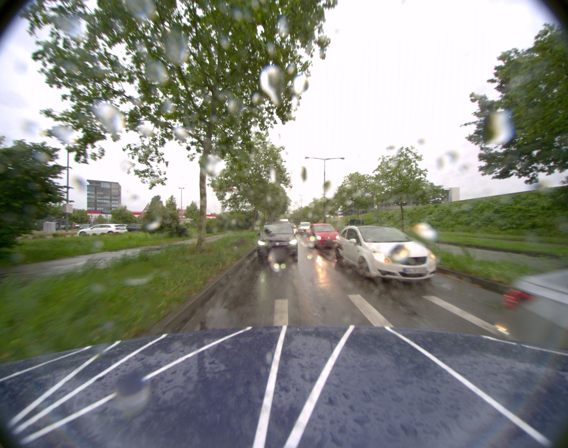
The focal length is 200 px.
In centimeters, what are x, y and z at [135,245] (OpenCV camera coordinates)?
(-1000, 126, 1330)

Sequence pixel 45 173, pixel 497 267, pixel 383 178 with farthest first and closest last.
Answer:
pixel 383 178, pixel 45 173, pixel 497 267

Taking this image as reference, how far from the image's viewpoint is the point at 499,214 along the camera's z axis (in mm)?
26847

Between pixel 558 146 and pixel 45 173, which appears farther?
pixel 558 146

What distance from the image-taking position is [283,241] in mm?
8202

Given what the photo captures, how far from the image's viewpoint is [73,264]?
8.02 metres

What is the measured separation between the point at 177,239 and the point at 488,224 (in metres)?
37.9

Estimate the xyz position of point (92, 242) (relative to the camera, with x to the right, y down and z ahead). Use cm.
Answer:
(-1342, 115, 1386)

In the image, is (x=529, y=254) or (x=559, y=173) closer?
(x=529, y=254)

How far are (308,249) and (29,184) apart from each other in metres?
12.0

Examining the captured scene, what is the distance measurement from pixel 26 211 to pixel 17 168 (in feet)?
6.07

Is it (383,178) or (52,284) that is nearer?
(52,284)

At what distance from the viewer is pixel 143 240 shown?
15865mm

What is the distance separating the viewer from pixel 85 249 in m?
12.6

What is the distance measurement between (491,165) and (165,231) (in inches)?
1248

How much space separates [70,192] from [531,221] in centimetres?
3863

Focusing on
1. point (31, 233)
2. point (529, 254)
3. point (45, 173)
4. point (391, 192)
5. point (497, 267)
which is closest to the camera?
point (497, 267)

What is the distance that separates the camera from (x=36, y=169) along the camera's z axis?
7.18m

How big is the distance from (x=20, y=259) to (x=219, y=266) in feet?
28.3

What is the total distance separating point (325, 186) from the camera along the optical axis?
26.3m

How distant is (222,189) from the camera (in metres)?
20.1

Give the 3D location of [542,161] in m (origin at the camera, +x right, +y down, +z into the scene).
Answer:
(18.69, -4.73, 14.49)

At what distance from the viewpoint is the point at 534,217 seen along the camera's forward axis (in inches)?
883
